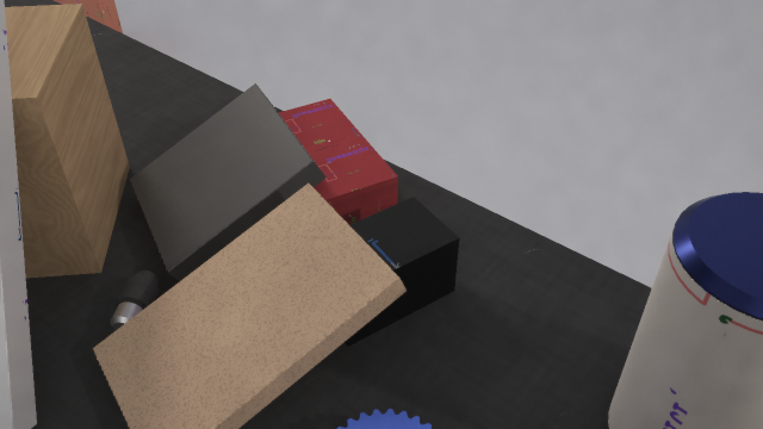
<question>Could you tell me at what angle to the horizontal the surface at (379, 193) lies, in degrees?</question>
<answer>90°.</answer>
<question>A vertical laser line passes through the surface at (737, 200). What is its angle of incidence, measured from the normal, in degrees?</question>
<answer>0°.</answer>
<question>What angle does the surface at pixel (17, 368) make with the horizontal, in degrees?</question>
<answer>90°.</answer>
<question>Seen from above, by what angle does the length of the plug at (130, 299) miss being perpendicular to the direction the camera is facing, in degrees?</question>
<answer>84°.</answer>
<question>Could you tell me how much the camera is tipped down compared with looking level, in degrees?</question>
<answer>41°.</answer>
